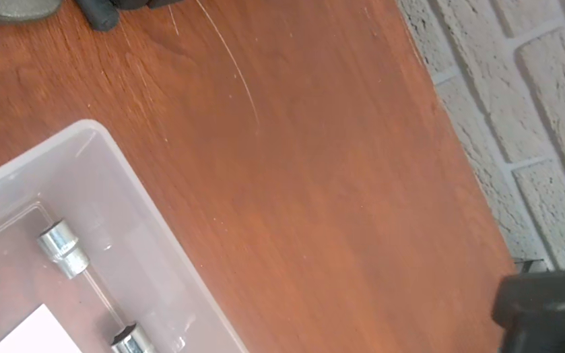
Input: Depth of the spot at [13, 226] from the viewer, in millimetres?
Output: 189 millimetres
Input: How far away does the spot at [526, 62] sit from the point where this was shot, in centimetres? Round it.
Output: 52 centimetres
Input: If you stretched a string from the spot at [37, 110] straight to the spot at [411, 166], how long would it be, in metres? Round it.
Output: 0.34 metres
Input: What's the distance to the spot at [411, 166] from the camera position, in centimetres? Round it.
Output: 46 centimetres
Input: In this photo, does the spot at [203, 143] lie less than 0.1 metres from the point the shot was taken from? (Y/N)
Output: N
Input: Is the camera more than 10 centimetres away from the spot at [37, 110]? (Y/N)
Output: Y
